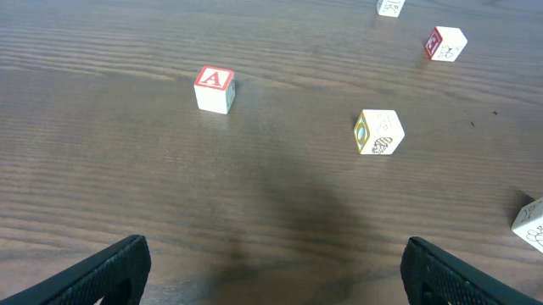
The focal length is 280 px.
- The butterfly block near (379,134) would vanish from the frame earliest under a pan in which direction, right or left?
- left
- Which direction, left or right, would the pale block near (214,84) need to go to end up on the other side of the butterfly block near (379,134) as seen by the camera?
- right
